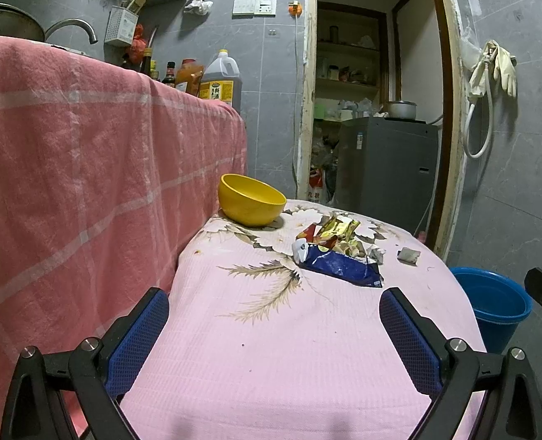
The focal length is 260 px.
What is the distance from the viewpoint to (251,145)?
92.3 centimetres

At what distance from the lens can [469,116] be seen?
70.8 centimetres

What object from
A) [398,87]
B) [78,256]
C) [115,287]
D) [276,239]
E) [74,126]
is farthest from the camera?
[398,87]

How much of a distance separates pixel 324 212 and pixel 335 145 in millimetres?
1343

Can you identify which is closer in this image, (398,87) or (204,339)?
(204,339)

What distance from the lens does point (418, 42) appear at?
4.212ft

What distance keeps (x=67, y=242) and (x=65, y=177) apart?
0.046 metres

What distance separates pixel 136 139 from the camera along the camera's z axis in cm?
21.8

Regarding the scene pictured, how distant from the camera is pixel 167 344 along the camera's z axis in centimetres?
20.4

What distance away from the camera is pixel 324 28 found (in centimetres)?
179.7

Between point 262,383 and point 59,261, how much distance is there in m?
0.180

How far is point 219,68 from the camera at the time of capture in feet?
2.350

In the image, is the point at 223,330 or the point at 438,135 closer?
the point at 223,330

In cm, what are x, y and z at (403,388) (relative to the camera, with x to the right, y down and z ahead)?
(11.5, 14.7, 16.3)

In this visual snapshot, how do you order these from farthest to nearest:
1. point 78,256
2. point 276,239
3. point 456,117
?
point 456,117, point 276,239, point 78,256

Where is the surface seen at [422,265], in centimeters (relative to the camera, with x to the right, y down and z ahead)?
(27.2, 8.3, 39.5)

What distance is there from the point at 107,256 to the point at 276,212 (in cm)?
32.9

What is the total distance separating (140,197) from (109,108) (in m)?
0.099

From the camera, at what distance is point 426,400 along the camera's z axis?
0.146m

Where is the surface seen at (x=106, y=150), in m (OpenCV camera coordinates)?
(-0.137, -0.057, 0.174)

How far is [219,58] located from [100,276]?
794mm

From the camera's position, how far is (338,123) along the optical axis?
6.158ft
